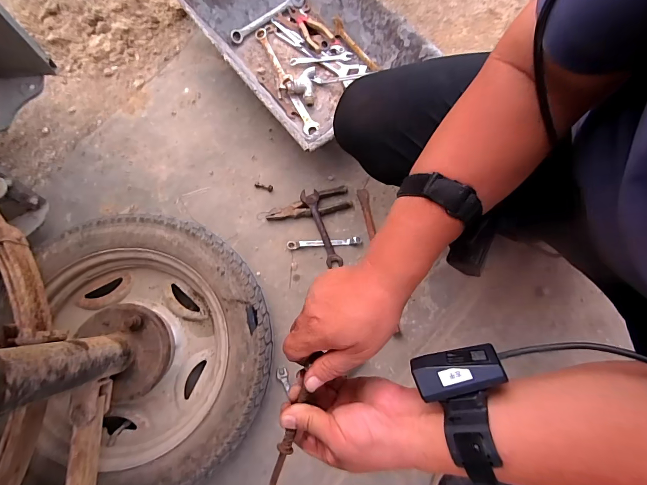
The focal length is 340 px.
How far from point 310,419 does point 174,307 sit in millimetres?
356

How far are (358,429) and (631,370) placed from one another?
212 mm

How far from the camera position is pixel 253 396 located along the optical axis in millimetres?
520

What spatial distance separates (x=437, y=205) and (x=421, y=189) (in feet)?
0.063

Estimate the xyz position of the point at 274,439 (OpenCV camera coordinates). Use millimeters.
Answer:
(-80, 321, 557)

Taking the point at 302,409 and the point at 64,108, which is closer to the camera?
the point at 302,409

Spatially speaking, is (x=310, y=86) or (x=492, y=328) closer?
(x=492, y=328)

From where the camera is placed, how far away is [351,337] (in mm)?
296

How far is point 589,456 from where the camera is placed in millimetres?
231

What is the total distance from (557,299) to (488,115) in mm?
515

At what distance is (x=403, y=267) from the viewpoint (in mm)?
295

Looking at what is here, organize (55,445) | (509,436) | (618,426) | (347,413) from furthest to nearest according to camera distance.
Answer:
1. (55,445)
2. (347,413)
3. (509,436)
4. (618,426)

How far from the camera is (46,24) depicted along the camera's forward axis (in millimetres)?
853

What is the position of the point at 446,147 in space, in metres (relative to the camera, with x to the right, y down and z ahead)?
(0.105, -0.081, 0.293)

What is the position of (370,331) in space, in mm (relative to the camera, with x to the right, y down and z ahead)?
(41, 77, 297)

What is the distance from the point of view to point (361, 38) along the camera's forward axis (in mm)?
721

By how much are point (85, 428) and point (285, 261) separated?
37.1 centimetres

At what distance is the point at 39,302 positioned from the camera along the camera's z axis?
1.505ft

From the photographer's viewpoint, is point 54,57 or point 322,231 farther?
point 54,57

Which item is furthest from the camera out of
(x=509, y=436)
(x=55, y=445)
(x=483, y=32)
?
(x=483, y=32)

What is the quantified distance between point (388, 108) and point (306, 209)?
27.8 cm

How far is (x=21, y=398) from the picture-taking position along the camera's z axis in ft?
0.972

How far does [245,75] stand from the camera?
62.3 centimetres
